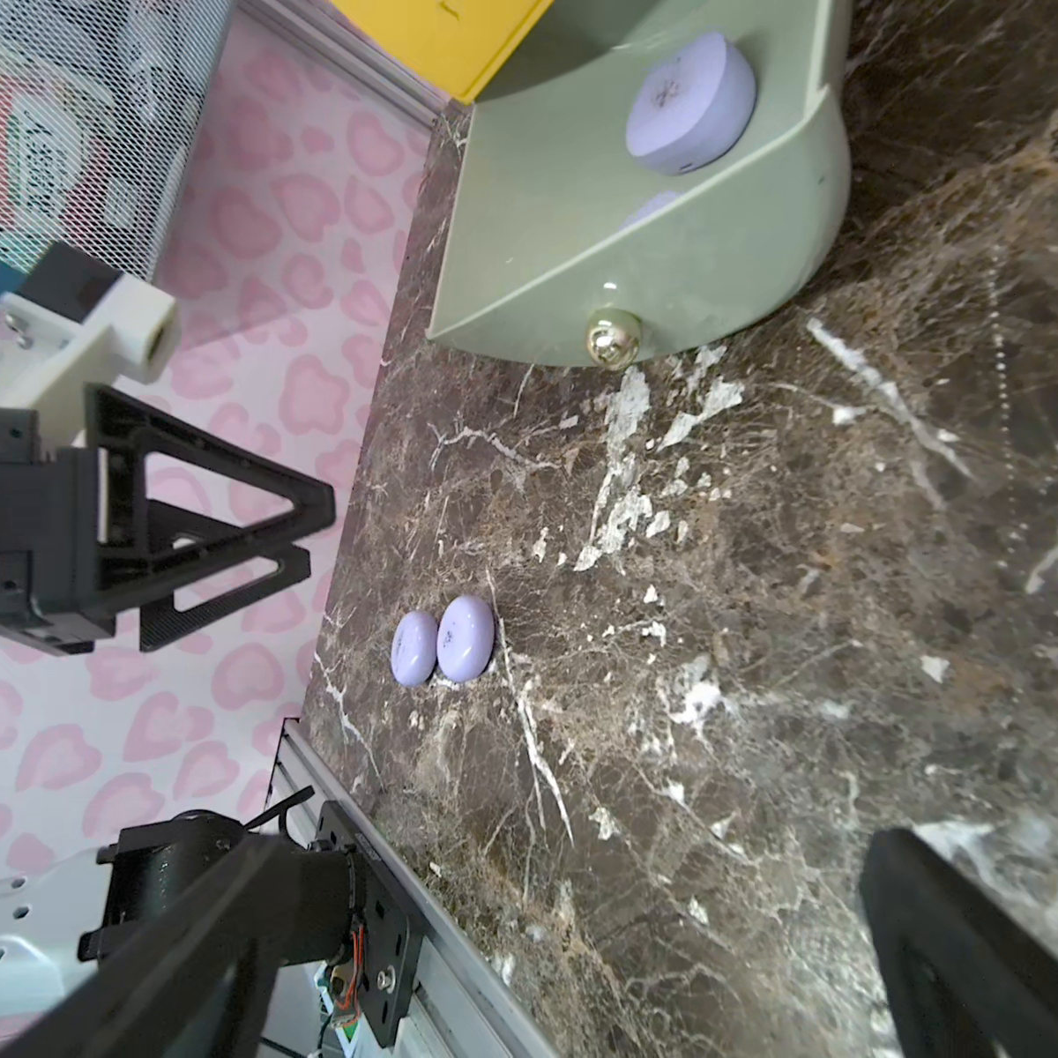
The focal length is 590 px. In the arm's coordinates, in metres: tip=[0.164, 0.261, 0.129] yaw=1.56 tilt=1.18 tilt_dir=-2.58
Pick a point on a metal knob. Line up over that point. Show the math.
Metal knob: pixel (614, 328)
Going straight down, the gripper lands at: (926, 853)
Error right in the image ≈ -0.047 m
Error up in the image ≈ 0.169 m
Image right, in the arm's axes = (cos(yaw), sin(yaw)) = (cos(1.56), sin(1.56)) = (0.011, 1.000)
Image up, in the arm's axes = (-sin(yaw), cos(yaw)) = (-1.000, 0.011)
Move = error right × image right + error up × image up = -0.047 × (0.011, 1.000) + 0.169 × (-1.000, 0.011) = (-0.170, -0.045) m
Goal = tip + move = (0.164, 0.261) + (-0.170, -0.045) = (-0.006, 0.216) m
Length of the move = √((-0.170)² + (-0.045)²) = 0.176 m
Lined up already (within 0.02 m)? 0.176 ≥ 0.02, so no
